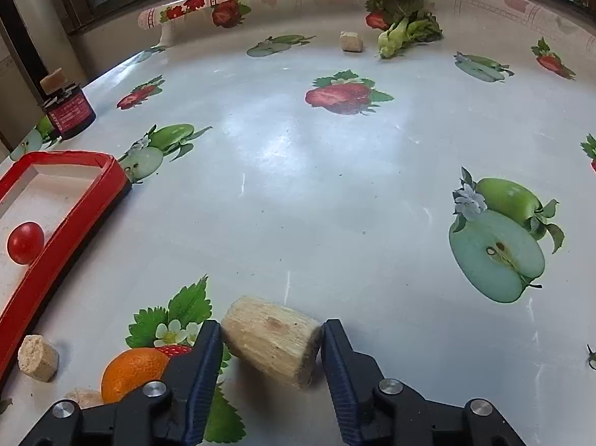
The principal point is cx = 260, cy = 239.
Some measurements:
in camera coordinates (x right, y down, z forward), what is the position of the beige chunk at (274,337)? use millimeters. (2, 31, 106)
